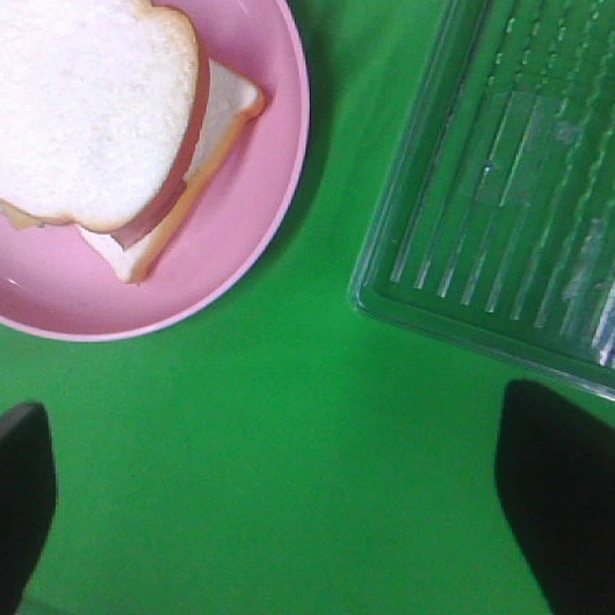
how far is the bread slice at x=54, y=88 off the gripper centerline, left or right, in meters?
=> Maybe 0.082 m left.
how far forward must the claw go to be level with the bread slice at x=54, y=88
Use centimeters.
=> The bread slice at x=54, y=88 is 18.9 cm ahead.
